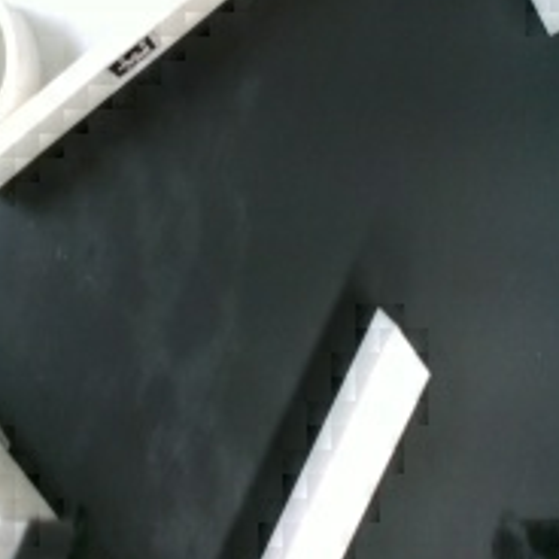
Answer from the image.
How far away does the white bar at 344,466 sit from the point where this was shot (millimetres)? 215 mm from the camera.
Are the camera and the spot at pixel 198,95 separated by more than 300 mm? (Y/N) N
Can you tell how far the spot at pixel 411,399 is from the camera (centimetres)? Its depth is about 21.6 cm.
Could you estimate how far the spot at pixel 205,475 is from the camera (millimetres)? Roughly 247 mm from the viewpoint.
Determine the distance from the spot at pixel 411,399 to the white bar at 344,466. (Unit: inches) About 1.3 in.
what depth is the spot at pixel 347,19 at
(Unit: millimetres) I'd estimate 238 mm.
